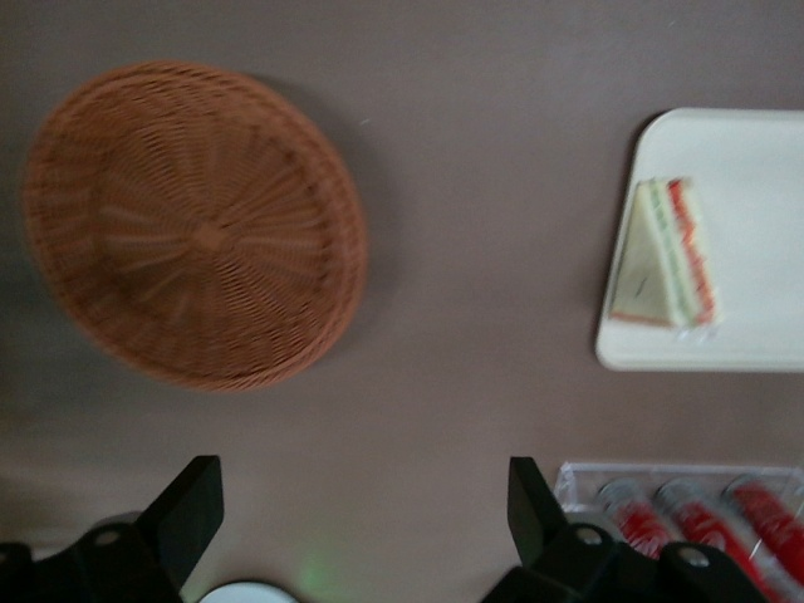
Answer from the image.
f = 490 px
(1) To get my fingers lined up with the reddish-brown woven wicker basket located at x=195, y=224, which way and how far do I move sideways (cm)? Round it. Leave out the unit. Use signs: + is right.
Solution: -18
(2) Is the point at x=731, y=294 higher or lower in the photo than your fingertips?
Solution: higher
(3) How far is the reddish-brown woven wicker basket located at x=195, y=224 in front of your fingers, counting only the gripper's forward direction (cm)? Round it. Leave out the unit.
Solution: 31
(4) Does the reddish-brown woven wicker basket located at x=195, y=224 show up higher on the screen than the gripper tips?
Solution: yes
